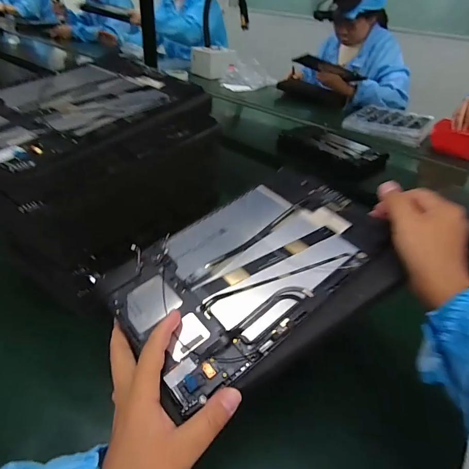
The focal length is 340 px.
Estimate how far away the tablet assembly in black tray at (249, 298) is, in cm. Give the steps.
Opposite edges: (136, 356), (379, 220)
Actual size ≈ 25.1 cm
Size in pixels = √((379 - 136)² + (356 - 220)²) = 278 px
Depth = focal length × actual size / size in pixels = 340 × 25.1 / 278 = 30.7 cm
